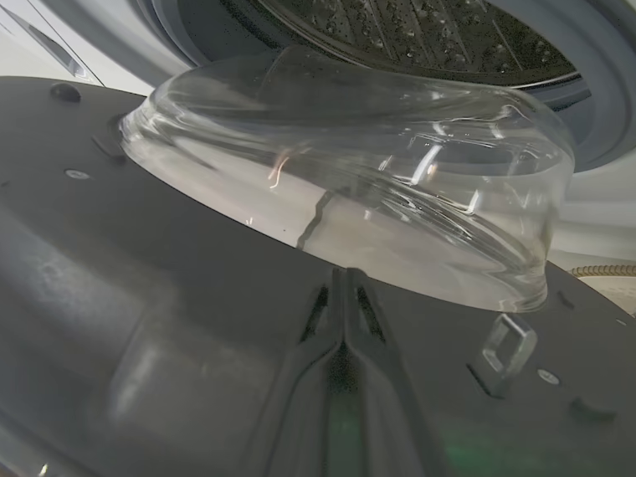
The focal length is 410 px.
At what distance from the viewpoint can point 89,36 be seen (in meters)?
0.282

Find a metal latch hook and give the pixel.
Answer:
[503, 347]

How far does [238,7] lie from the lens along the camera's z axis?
31.7cm

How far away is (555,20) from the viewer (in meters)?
0.137

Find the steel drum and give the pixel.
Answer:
(398, 5)

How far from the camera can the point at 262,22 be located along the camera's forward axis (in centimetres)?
33.7

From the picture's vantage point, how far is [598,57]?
0.492ft

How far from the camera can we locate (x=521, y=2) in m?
0.134

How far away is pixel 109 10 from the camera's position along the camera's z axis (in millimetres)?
257

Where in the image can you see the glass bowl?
[366,171]

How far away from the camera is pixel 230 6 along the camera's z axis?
31.0cm
